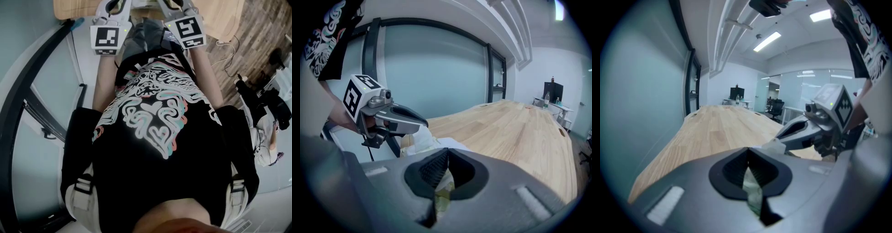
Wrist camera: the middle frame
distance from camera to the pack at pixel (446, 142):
7 inches
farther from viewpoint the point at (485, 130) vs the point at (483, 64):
the point at (483, 64)
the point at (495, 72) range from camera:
50 inches
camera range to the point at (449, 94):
35 inches
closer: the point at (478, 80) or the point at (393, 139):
the point at (393, 139)
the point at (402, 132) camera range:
5 inches
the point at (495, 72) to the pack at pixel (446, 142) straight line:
75 inches
